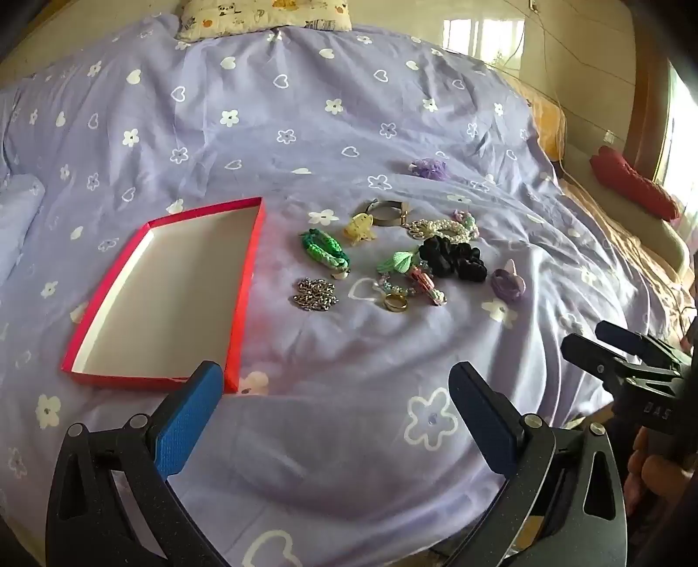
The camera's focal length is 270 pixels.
lens-to-pixel [297, 421] distance: 15 cm
purple duvet (x, y): [349, 109]
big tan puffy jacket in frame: no
pixel [559, 372] observed depth: 18 cm
